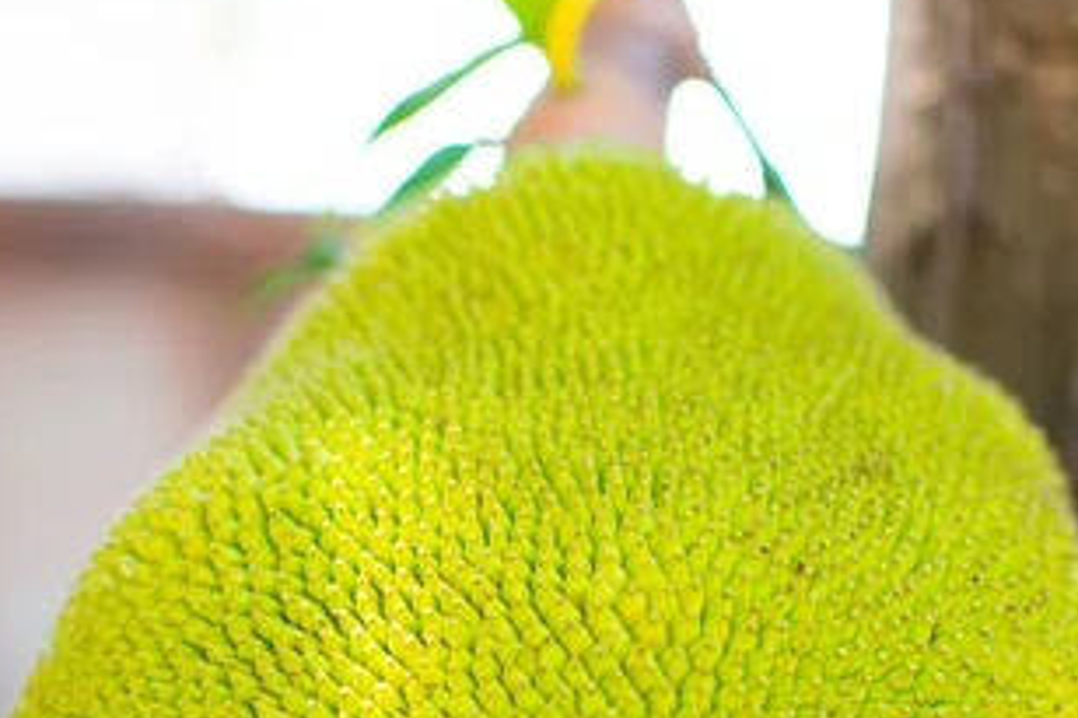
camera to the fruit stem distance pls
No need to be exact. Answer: 32 in, roughly.
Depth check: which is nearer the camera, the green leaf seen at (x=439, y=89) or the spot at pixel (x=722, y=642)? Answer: Looks like the spot at pixel (x=722, y=642).
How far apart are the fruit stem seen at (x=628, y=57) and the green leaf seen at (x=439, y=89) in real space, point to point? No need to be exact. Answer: Best guess: 4 in.
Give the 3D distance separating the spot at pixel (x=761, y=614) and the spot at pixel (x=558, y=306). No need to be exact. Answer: Roughly 4 in.
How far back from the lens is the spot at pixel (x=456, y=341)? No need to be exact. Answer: The spot at pixel (x=456, y=341) sits about 25 in away.
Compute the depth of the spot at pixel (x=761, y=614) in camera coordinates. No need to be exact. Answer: 23 in or so.
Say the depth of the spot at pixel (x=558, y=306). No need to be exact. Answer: Somewhere near 25 in.
